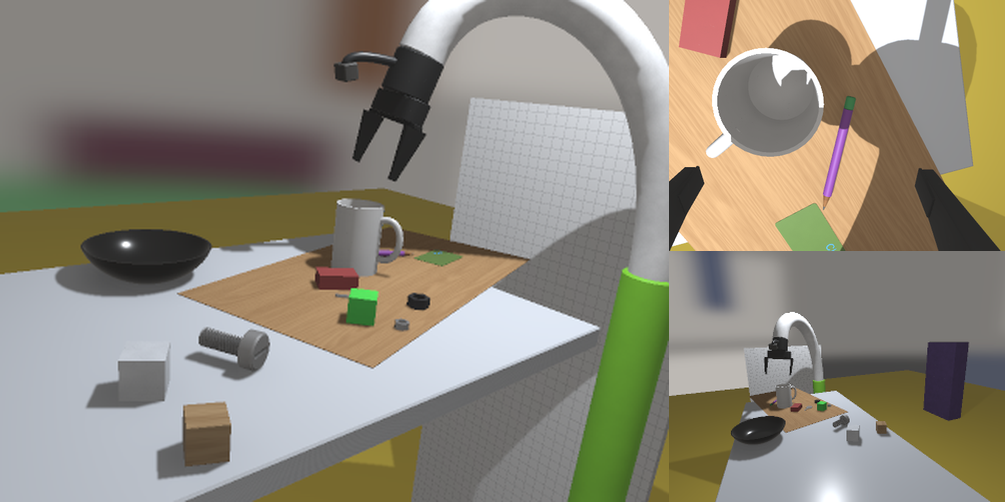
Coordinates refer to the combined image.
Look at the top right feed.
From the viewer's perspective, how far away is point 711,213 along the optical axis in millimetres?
292

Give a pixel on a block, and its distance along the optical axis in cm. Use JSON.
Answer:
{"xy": [707, 20], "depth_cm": 22.7}

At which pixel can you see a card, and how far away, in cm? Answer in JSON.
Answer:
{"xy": [812, 239], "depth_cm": 31.5}

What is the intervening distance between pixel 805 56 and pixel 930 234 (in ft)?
0.847

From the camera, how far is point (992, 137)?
1340 mm

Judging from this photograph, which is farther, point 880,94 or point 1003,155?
point 1003,155

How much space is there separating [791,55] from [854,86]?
0.400ft

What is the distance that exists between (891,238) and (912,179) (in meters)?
0.079

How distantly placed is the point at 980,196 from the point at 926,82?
53.44 inches

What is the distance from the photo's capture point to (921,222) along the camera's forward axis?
12.90 inches

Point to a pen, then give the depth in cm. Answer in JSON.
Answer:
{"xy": [838, 148], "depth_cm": 28.1}

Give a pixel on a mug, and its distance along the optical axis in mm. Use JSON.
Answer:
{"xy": [766, 103], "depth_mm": 267}

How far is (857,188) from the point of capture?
1.006ft

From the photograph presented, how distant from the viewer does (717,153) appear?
0.189 meters

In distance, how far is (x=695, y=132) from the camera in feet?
0.882

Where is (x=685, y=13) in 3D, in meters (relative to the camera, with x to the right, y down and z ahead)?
(-0.129, -0.096, 0.224)

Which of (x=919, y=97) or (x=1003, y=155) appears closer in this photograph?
(x=919, y=97)

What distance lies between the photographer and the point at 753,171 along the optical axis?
28.6 centimetres

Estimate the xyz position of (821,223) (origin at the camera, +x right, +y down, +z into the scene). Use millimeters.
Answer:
(-18, 115, 311)

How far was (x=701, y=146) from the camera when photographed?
273 mm
